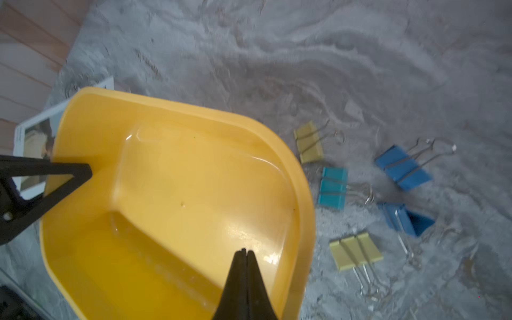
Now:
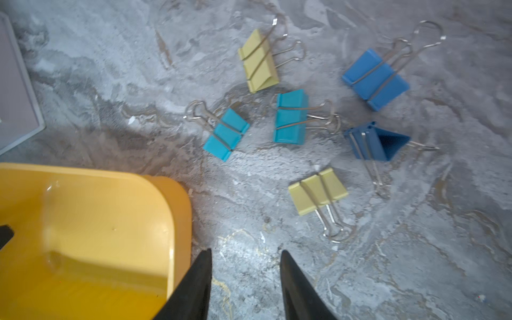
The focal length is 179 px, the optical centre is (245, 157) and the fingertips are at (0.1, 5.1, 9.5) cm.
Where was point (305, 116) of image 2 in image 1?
[345, 187]
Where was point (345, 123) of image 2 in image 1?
[378, 197]
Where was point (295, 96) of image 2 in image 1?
[338, 173]
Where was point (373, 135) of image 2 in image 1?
[404, 214]
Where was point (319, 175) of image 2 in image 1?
[357, 237]
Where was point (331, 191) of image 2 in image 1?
[368, 253]
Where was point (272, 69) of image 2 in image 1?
[320, 151]
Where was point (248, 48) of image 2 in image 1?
[302, 132]
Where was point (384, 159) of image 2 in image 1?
[414, 234]
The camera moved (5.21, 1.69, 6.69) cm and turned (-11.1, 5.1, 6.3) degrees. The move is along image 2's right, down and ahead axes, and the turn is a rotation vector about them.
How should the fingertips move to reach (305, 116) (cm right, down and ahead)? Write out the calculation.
In image 1: (345, 187)
Lens distortion: small, but non-square pixels can throw off triangulation
Depth ≈ 19.3 cm
Right of the camera ≈ 6.4 cm
Down from the camera ≈ -4.2 cm
From the fingertips = (right, down, depth) − fingertips = (6.4, -4.2, 19.3) − (0.1, 5.1, 9.5) = (6.3, -9.3, 9.8) cm
Between the fingers? no
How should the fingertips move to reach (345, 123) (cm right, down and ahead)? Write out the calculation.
In image 1: (378, 197)
Lens distortion: small, but non-square pixels can throw off triangulation
Depth ≈ 19.8 cm
Right of the camera ≈ 11.0 cm
Down from the camera ≈ -3.5 cm
From the fingertips = (right, down, depth) − fingertips = (11.0, -3.5, 19.8) − (0.1, 5.1, 9.5) = (10.9, -8.6, 10.3) cm
Between the fingers? no
